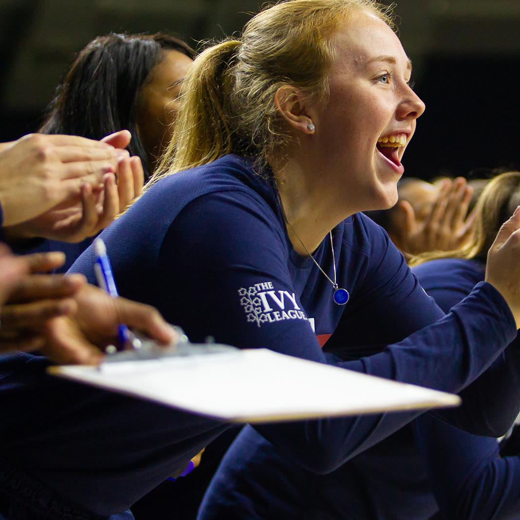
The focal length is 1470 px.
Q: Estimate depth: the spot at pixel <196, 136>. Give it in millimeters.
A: 1698 mm
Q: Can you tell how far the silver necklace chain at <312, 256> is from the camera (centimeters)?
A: 165.3 cm
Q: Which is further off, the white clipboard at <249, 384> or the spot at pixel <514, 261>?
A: the spot at pixel <514, 261>
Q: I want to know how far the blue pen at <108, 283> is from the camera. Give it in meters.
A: 1.268 m
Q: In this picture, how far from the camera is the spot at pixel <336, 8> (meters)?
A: 1.687 m
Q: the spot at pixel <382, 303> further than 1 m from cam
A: yes
